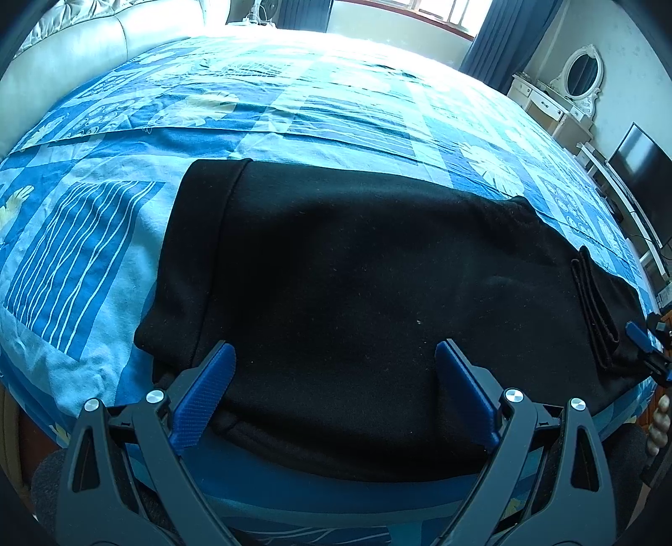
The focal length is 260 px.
What is the distance between the camera and the blue patterned bedspread at 294,105? Answer in centimeters. Return JSON. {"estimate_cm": 28.1}
Say whether point 301,379 sits closer to the lens than point 149,193 does. Return JSON. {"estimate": true}
Work out how far point 148,105 is from the camera's viewpoint. Answer in centimeters. Return JSON. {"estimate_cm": 25.4}
Is distance camera to point 386,250 smaller than 7 centimeters? Return JSON. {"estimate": false}
Please estimate how far point 301,379 lies from the blue patterned bedspread at 294,105. Answer in centimeters. Return JSON. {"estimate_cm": 31.5}
Estimate the distance that separates point 149,193 and point 148,105. Answer in centimeters. Return JSON. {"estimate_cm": 25.6}
What distance is point 435,243 from the camera at? Answer in centimeters. Return JSON. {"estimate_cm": 15.8}
